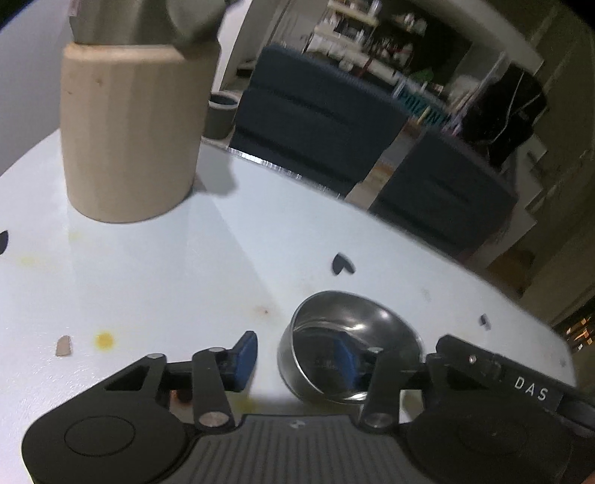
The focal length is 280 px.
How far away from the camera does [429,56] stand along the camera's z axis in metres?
1.469

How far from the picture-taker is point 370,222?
1.260 feet

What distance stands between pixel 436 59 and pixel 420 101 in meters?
0.463

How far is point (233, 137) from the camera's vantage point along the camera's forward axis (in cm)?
72.3

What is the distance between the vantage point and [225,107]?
1451 millimetres

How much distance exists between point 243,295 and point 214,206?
0.107 metres

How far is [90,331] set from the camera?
160 millimetres

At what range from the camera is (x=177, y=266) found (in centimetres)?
22.7

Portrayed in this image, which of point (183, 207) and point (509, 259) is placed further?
point (509, 259)

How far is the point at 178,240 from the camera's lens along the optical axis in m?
0.244

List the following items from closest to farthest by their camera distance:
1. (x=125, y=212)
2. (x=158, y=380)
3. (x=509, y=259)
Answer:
(x=158, y=380) → (x=125, y=212) → (x=509, y=259)

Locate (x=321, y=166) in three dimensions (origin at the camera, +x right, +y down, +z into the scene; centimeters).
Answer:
(6.5, -20.3, 73.4)

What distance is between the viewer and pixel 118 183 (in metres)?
0.198

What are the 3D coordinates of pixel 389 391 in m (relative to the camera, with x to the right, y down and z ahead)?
(0.026, 0.041, 0.068)

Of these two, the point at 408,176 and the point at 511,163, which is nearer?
the point at 408,176

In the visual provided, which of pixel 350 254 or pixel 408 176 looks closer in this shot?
pixel 350 254

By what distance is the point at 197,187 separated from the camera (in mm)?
297

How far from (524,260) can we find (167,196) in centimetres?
322.0

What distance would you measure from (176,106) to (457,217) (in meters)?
0.801

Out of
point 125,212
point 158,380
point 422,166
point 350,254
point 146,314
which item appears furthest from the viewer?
point 422,166

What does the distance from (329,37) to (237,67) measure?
2.176 ft

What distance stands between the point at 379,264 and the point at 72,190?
351 millimetres

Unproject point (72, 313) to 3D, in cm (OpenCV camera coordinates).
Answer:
(-17.5, 5.0, 16.0)
